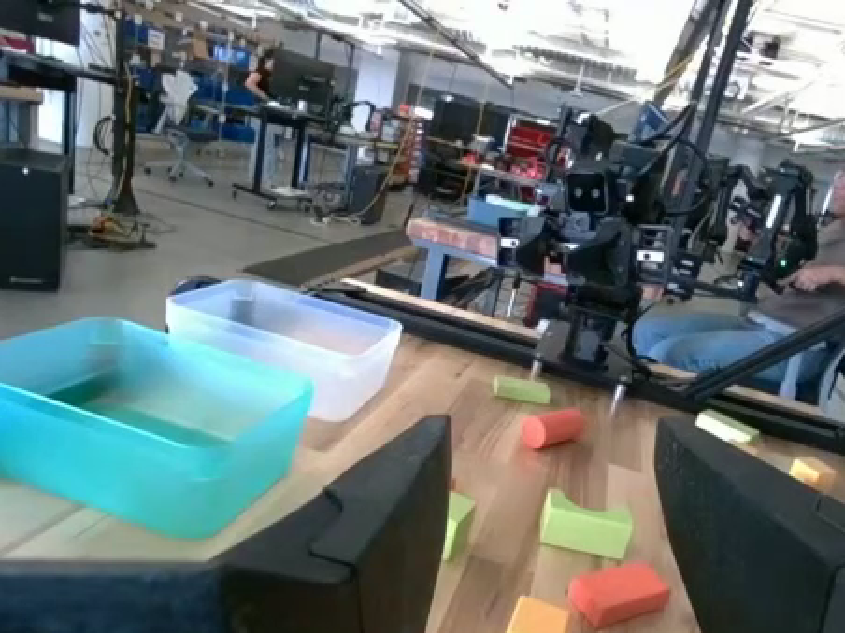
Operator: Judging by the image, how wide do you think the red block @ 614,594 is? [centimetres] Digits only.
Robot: 3.2
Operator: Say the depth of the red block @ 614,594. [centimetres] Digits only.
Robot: 37.0
